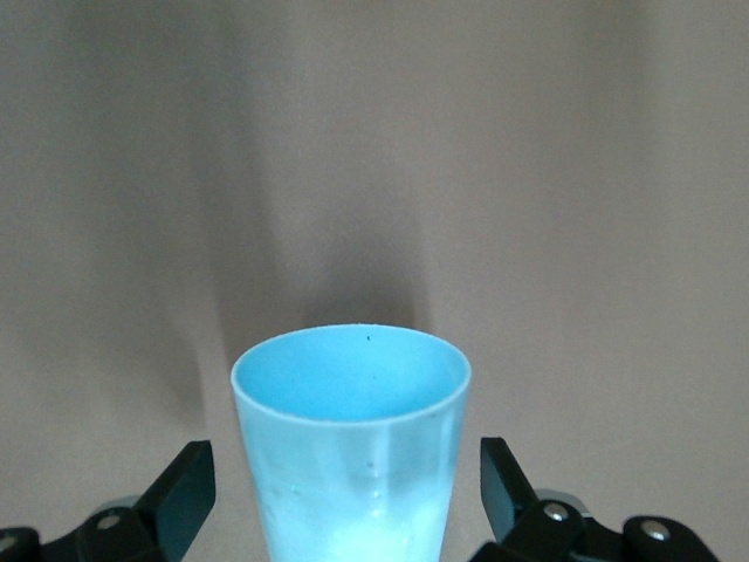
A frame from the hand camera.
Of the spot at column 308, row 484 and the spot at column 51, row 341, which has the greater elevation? the spot at column 308, row 484
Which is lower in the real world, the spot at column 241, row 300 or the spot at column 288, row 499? the spot at column 241, row 300
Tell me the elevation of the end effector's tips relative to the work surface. 19 mm
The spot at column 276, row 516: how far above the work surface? 43 mm
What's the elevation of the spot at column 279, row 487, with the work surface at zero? 47 mm
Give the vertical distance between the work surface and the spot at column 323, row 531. 52 mm
